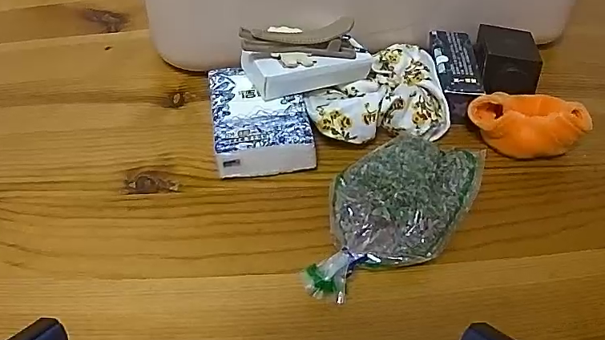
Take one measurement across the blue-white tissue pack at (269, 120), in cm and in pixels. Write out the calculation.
True span ~ 4.5 cm
Edges: (212, 125), (306, 117)
Span in pixels = sqrt((306 - 212)**2 + (125 - 117)**2) = 94 px
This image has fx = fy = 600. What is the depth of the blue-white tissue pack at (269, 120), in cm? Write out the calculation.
Depth = focal length * true span / span in pixels = 600 * 4.5 / 94 = 28.7 cm
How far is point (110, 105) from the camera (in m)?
0.330
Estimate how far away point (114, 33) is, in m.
0.382
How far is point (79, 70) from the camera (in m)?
0.353
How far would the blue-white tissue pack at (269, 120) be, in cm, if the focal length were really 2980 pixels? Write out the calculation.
Depth = focal length * true span / span in pixels = 2980 * 4.5 / 94 = 142.7 cm
